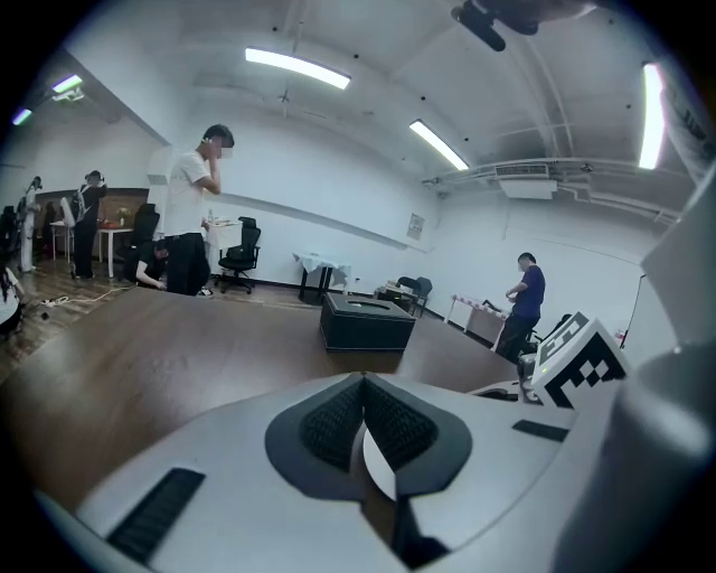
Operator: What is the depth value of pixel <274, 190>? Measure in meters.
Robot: 2.73 m.
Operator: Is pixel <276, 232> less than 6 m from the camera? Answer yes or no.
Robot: Yes.
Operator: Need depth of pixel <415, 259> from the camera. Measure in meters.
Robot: 4.57 m.
